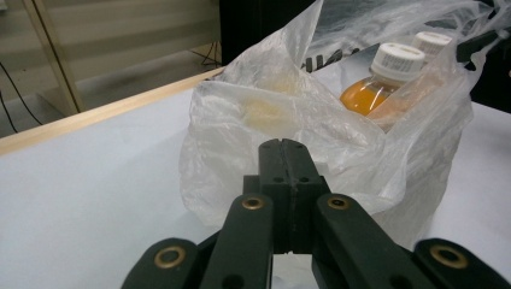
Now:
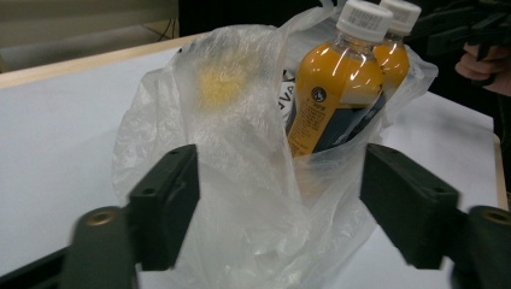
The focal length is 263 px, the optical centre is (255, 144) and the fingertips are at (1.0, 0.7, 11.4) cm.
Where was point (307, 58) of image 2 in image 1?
[346, 94]
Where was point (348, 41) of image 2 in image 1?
[382, 82]
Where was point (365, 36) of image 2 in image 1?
[398, 77]
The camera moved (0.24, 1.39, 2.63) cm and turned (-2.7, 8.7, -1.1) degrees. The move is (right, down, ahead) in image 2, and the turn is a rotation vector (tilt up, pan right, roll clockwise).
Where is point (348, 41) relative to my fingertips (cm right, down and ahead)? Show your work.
Match in image 1: (382, 82)
Lens distortion: small
Without the rotation = (382, 82) rotated by (2.7, -8.7, 1.1) degrees = (338, 75)
Disparity in y = 75 - 41 = 34 px
Pixels from centre = 75 - 144 = -69 px
Depth = (focal length * move down - pixels from centre * move ahead) / disparity = (263 * 1.39 - (-69) * 2.63) / 34 = (365.57 - (-181.47)) / 34 = 547.04 / 34 = 16.1 cm
Right of the camera = (x - centre x) * depth / focal length = (348 - 255) * 16.1 / 263 = 5.7 cm
Down from the camera = (y - centre y) * depth / focal length = (41 - 144) * 16.1 / 263 = -6.3 cm
From the fingertips = (right, down, depth) - fingertips = (5.7, -6.3, 16.1) - (1.0, 0.7, 11.4) = (4.7, -7.0, 4.7) cm
Would closing now pinch that exact spot? no
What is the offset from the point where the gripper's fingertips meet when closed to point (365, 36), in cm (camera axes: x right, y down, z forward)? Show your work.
Match in image 1: (398, 77)
Lens distortion: small
Without the rotation = (398, 77) rotated by (2.7, -8.7, 1.1) degrees = (353, 71)
Disparity in y = 71 - 36 = 35 px
Pixels from centre = 71 - 144 = -73 px
Depth = (focal length * move down - pixels from centre * move ahead) / disparity = (263 * 1.39 - (-73) * 2.63) / 35 = (365.57 - (-191.99)) / 35 = 557.56 / 35 = 15.9 cm
Right of the camera = (x - centre x) * depth / focal length = (365 - 255) * 15.9 / 263 = 6.7 cm
Down from the camera = (y - centre y) * depth / focal length = (36 - 144) * 15.9 / 263 = -6.5 cm
From the fingertips = (right, down, depth) - fingertips = (6.7, -6.5, 15.9) - (1.0, 0.7, 11.4) = (5.7, -7.2, 4.5) cm
Would closing now pinch that exact spot? no
